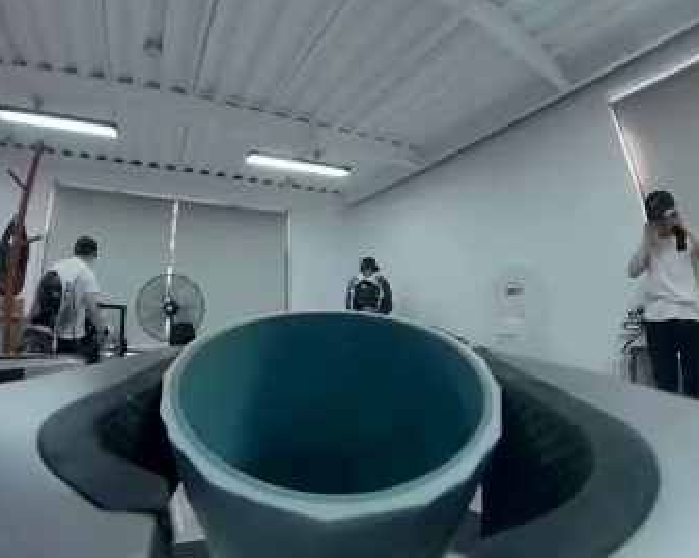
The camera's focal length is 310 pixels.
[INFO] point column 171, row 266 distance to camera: 4.7 m
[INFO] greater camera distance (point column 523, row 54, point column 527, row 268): Point column 527, row 268
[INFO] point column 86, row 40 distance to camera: 1.6 m
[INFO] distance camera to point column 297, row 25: 1.8 m
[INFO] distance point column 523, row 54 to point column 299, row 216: 4.4 m
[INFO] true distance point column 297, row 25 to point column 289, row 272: 4.2 m
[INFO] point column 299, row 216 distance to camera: 5.6 m
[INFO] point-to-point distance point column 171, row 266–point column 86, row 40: 3.6 m
